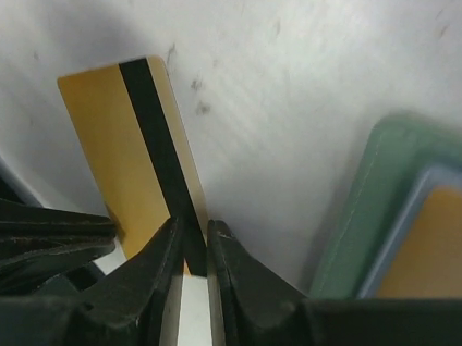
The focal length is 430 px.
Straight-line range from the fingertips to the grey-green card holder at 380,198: 6.4 cm.
